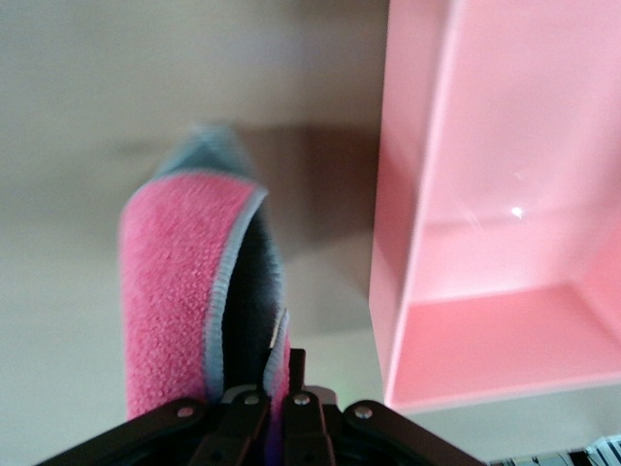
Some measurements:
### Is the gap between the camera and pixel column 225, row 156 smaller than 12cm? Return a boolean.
false

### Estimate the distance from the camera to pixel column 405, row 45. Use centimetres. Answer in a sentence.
The camera sees pixel column 405, row 45 at a depth of 18.0cm.

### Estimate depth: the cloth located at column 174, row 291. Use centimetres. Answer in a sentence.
The cloth located at column 174, row 291 is at a depth of 13.7cm.

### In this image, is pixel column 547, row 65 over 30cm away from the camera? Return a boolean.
false

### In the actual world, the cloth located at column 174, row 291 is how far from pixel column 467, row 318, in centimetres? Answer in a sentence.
A straight line from the cloth located at column 174, row 291 to pixel column 467, row 318 would be 30.8cm long.

